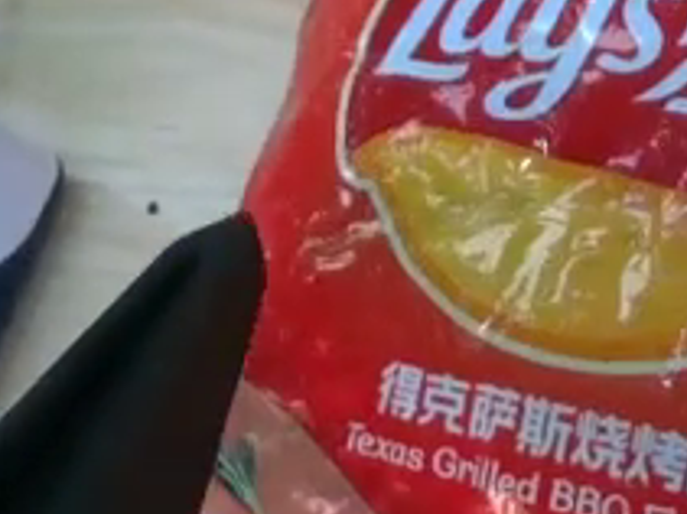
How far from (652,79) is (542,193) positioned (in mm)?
19

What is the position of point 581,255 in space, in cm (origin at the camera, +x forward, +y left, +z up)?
(12.1, -2.8, 0.0)

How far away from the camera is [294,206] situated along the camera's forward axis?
147 millimetres

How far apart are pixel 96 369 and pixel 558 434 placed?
0.161 feet

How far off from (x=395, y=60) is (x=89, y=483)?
7.4cm

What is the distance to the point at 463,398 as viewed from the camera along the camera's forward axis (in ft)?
0.41

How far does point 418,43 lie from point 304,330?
41 mm

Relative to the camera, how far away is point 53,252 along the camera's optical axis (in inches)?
10.08

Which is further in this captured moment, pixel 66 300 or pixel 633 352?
pixel 66 300

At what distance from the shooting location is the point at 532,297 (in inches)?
4.83

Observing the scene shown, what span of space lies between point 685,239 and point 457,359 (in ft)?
0.10

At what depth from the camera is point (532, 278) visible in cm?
12.3

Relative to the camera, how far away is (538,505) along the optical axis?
118 millimetres

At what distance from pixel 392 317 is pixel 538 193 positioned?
0.02m

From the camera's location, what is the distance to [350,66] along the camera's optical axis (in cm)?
14.9

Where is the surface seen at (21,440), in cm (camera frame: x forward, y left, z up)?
(9.5, 2.5, -1.5)

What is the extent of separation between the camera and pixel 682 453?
110 mm

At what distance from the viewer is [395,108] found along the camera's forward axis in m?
0.14

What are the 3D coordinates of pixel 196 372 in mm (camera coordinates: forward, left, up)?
(108, 13, -11)
